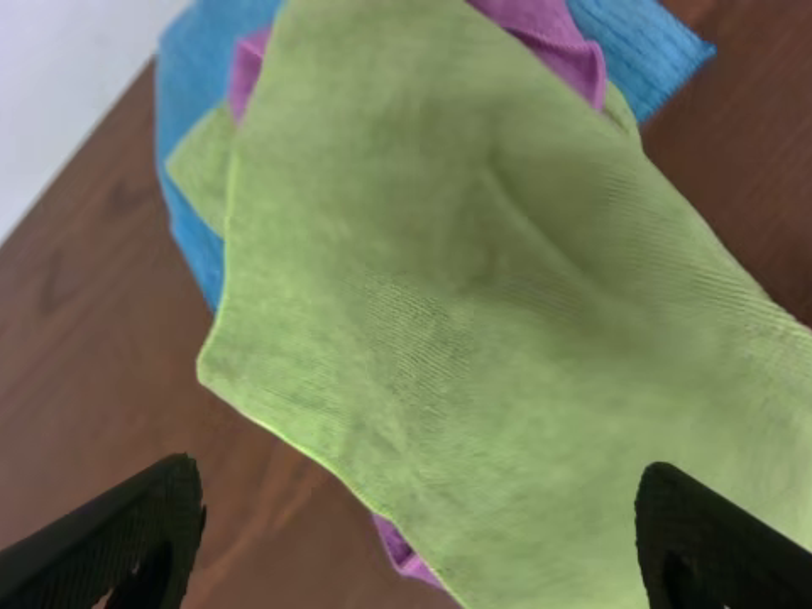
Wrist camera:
Query: The distance from the gripper fingertips to the lime-green cloth at column 499, row 335 is what? A rough figure will do. Tell me briefly.
Result: Estimated at 15 cm.
Query: Relative to my fingertips, how far to the side is the blue cloth at column 653, row 51? A rough figure will do. Tell me briefly.
Result: About 12 cm right.
Query: how far ahead of the gripper tips is the blue cloth at column 653, row 51 along its axis
A rough figure will do. Tell me briefly.
Result: 23 cm from the fingertips.
Query: What vertical offset, in the gripper frame, lies between the blue cloth at column 653, row 51 and the gripper's approach axis? A rough figure will do. Tell me briefly.
Result: Offset is 7 cm up.
